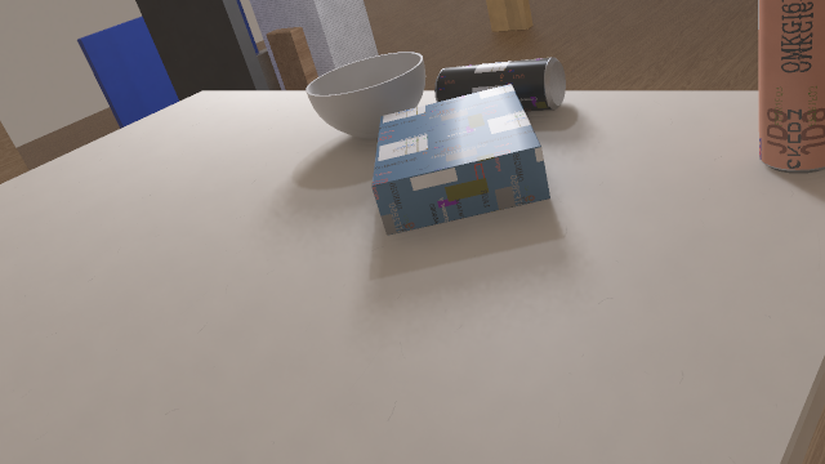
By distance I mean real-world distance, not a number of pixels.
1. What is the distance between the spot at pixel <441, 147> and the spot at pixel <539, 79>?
About 17.0 centimeters
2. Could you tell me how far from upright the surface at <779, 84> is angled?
About 0°
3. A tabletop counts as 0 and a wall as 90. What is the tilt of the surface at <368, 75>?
About 78°
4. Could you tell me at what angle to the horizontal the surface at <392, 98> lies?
About 77°
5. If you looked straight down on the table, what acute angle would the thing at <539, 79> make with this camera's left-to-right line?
About 30°
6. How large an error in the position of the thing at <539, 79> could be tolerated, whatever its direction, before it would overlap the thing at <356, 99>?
About 1.2 centimeters
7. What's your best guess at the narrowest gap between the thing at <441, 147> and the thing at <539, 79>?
About 1.9 centimeters
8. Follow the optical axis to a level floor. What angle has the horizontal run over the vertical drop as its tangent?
About 62°
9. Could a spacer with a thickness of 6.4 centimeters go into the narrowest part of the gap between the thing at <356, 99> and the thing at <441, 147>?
No
